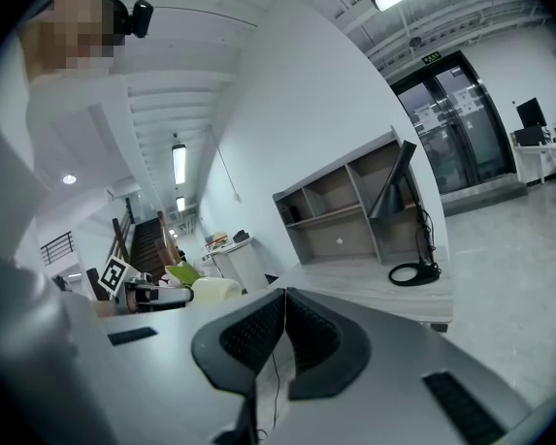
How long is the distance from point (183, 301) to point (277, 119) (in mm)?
1269

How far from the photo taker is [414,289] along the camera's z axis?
0.387 metres

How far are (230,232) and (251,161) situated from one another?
176.3cm

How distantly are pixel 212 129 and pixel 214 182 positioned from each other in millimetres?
959

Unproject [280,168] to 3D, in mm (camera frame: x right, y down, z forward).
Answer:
(21, -460, 1191)

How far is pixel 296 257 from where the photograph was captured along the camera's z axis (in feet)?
4.836

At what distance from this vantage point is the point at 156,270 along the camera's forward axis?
2.069 metres

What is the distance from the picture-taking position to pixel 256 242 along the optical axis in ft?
6.860

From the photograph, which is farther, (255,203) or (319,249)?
(255,203)

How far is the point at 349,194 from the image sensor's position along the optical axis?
791mm

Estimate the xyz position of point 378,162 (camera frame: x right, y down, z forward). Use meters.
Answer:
(0.503, -0.302, 0.603)

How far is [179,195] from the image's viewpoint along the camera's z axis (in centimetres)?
407.5

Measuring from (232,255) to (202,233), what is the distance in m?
3.428

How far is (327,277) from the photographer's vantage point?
0.799 metres

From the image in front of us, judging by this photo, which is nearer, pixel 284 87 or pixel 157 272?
pixel 284 87

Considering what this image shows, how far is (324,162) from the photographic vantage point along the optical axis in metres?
0.855

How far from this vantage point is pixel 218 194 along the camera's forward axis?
266.8cm

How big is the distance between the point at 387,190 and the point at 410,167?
0.153 m

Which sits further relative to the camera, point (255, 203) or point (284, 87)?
point (255, 203)

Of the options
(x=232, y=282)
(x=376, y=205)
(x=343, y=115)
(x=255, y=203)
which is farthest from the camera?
(x=255, y=203)

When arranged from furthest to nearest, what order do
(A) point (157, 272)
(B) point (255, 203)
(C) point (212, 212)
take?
(C) point (212, 212)
(A) point (157, 272)
(B) point (255, 203)

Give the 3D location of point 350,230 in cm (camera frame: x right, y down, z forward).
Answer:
(46.4, 5.2, 86.8)

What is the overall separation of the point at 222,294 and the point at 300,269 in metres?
0.914
